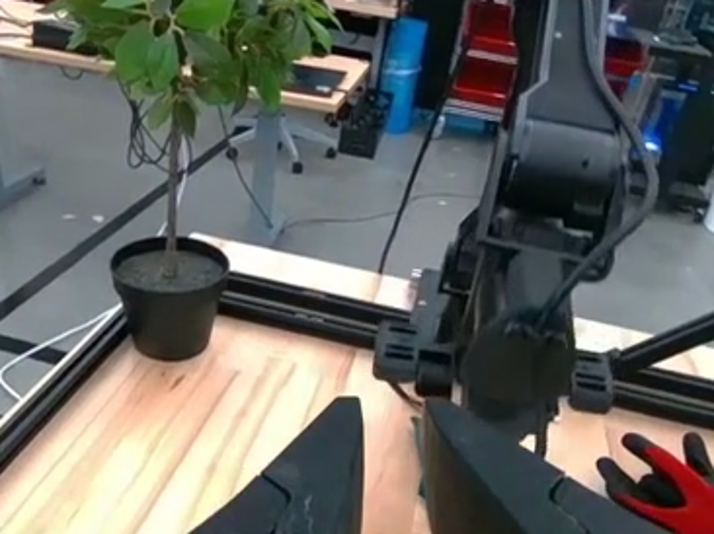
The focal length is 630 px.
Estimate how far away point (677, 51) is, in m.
3.45
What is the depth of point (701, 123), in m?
3.58
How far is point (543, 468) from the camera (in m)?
0.08
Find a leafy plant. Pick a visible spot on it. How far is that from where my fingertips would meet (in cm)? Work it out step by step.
Where the fingertips would meet: pixel (395, 431), depth ~ 11.0 cm
Leafy plant: pixel (203, 30), depth ~ 46.0 cm
Ahead = object depth - fingertip depth = 46.0 - 11.0 = 35.0 cm
Right of the fingertips ~ -10.7 cm
Down from the fingertips ~ -23.2 cm
Straight-line distance = sqrt(ahead**2 + right**2 + down**2) = sqrt(35.0**2 + (-10.7)**2 + (-23.2)**2) = 43.3 cm
